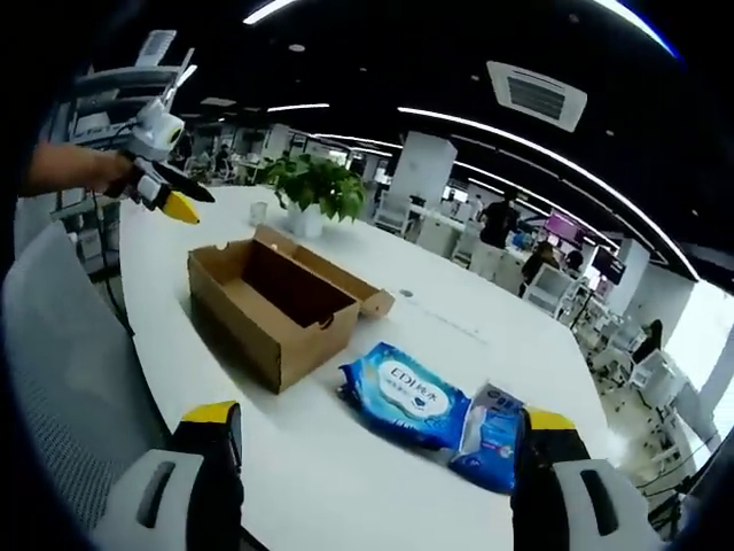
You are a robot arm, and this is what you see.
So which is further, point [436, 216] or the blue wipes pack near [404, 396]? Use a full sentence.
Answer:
Between point [436, 216] and the blue wipes pack near [404, 396], the object deeper in the scene is point [436, 216].
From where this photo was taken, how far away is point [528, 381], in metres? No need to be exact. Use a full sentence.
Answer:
From the viewpoint of this photo, point [528, 381] is 0.4 m away.
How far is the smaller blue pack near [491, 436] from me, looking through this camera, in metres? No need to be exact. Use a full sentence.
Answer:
Relative to the camera, the smaller blue pack near [491, 436] sits at a depth of 0.2 m.
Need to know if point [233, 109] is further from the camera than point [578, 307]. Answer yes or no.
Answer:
yes
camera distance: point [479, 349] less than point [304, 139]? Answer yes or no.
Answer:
yes
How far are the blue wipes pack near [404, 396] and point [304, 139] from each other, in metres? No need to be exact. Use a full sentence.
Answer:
Taking depth into account, the blue wipes pack near [404, 396] and point [304, 139] are 6.4 m apart.
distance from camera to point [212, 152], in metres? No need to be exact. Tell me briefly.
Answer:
The distance between the lens and point [212, 152] is 4.1 m.
